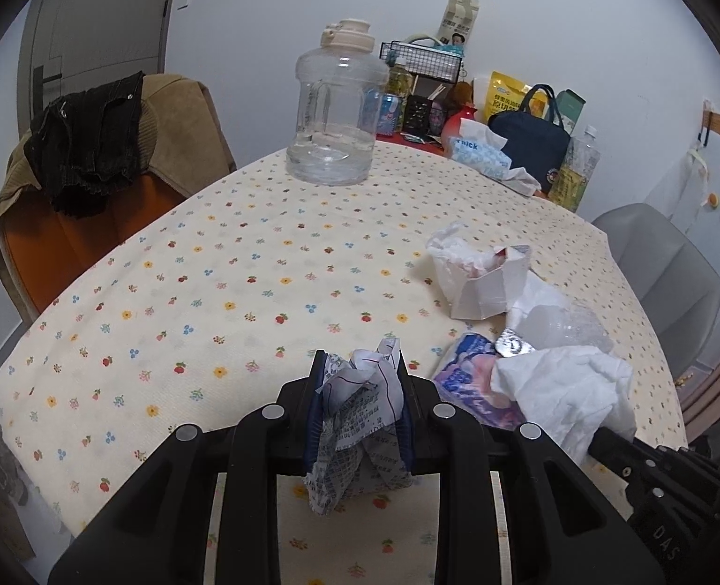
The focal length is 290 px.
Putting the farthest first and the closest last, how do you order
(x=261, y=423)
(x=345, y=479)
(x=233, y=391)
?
(x=233, y=391) → (x=345, y=479) → (x=261, y=423)

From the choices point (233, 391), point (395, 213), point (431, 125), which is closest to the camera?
point (233, 391)

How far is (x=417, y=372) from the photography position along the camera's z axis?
17.2cm

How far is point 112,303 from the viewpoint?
15.3 cm

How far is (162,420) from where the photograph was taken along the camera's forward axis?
115mm

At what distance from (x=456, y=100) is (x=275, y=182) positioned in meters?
0.774

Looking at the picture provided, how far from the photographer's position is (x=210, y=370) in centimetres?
14.5

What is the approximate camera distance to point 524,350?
155mm

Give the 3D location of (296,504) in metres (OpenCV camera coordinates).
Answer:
(-0.029, 0.097, 0.103)

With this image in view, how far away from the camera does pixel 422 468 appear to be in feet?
0.215

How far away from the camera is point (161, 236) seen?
0.706 ft

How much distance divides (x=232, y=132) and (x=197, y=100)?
34.84 inches

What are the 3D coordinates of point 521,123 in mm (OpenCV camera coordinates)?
(408, -422, 549)

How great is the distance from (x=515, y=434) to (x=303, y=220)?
0.855 ft

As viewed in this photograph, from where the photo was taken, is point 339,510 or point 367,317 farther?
point 367,317

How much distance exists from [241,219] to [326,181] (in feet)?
0.442

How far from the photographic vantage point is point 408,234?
29.3 centimetres

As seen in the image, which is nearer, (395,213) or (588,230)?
(395,213)

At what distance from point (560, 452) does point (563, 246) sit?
0.441 m

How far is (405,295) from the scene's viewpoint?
0.728 ft

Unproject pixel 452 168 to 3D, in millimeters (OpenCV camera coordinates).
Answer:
(188, -250, 524)

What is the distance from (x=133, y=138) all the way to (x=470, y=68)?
1.014m
